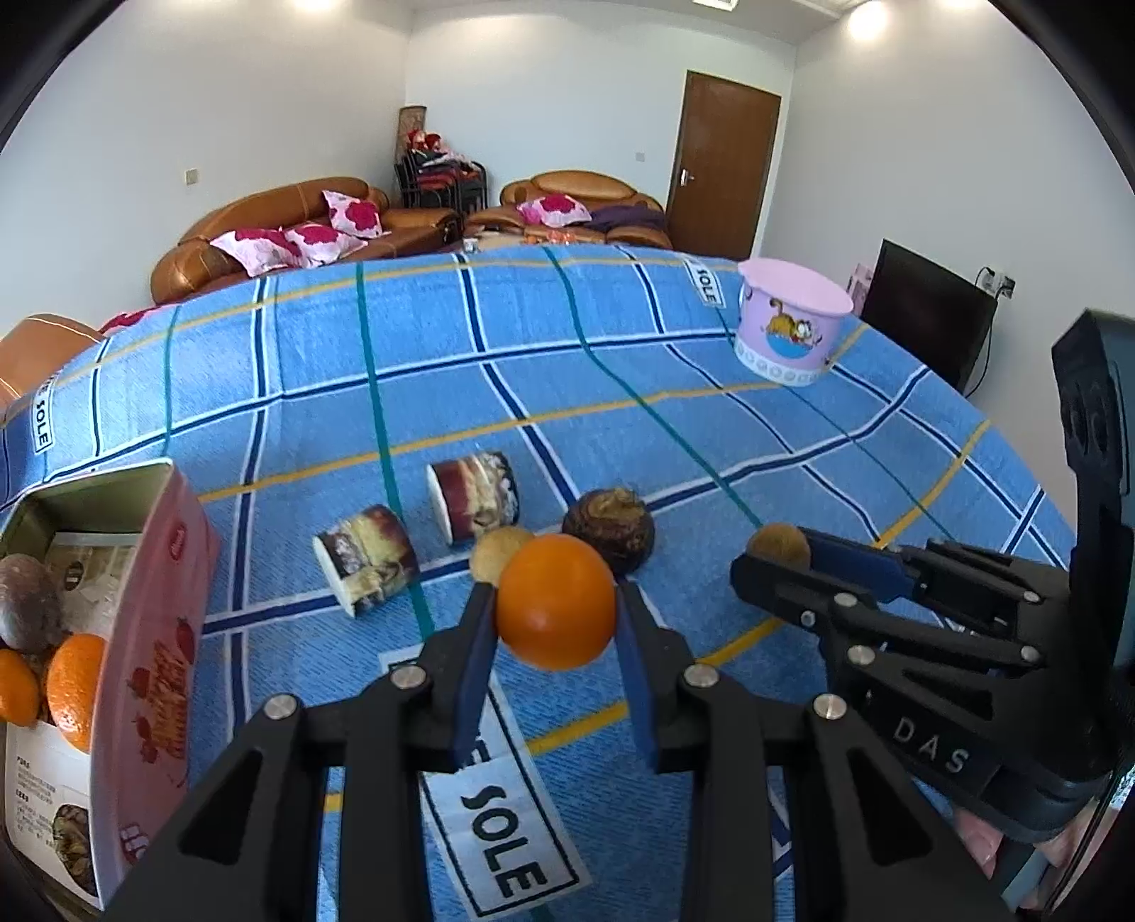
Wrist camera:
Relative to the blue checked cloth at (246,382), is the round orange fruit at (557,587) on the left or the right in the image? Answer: right
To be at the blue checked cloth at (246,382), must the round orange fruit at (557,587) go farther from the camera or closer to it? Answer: farther
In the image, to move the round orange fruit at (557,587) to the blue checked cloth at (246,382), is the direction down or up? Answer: up
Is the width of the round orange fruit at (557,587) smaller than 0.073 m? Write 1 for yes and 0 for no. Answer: 1
